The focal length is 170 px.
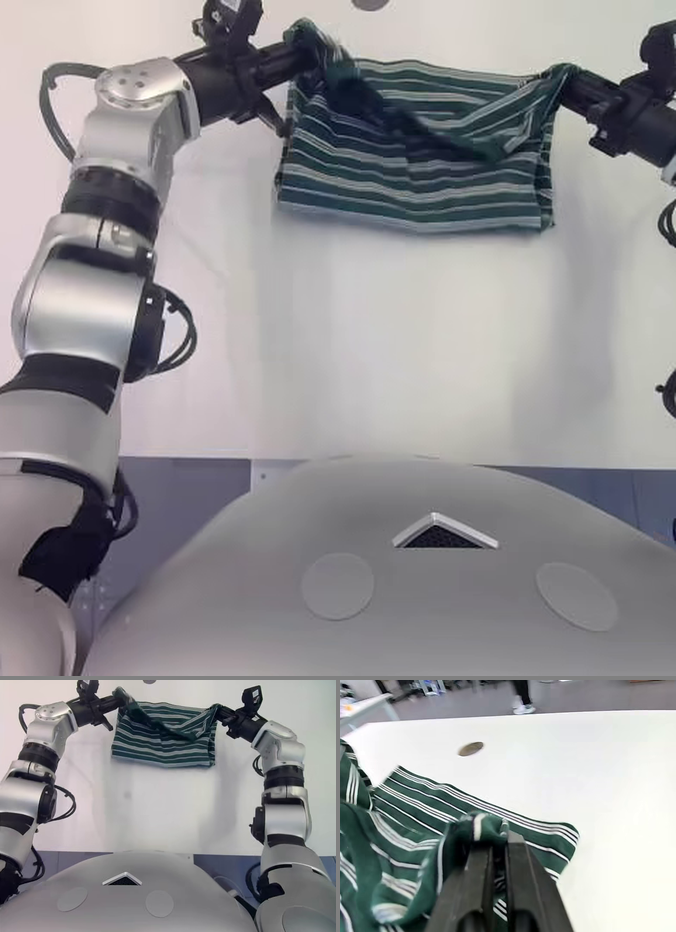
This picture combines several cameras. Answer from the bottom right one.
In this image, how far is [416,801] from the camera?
24.0 cm

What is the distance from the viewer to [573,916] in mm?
118

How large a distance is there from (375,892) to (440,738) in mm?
358

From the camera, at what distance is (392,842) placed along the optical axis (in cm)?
17.9

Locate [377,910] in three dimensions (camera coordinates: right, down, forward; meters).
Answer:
(-0.100, 0.079, 0.122)

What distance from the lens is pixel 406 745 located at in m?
0.425

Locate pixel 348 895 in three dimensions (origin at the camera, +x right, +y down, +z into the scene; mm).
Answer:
(-143, 81, 142)

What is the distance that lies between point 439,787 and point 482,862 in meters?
0.221

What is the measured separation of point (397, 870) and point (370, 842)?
0.191 ft

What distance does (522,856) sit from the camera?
70 mm

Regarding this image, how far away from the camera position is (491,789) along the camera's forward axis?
238mm

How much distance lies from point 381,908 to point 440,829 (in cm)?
9.3

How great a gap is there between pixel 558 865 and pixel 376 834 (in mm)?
200

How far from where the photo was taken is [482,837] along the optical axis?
0.076 meters

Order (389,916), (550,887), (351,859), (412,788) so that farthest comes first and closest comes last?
(412,788) > (351,859) > (389,916) > (550,887)

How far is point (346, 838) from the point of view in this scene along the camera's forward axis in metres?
0.175

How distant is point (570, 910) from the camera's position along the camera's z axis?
0.121 m

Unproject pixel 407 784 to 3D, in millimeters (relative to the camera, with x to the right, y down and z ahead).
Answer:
(-167, -35, 280)

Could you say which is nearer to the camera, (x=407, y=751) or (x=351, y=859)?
(x=351, y=859)

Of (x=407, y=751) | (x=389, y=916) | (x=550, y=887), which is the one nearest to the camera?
(x=550, y=887)

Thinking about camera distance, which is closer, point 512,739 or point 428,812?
point 428,812

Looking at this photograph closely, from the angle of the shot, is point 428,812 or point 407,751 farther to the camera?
point 407,751

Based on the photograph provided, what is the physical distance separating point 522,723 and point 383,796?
290 mm
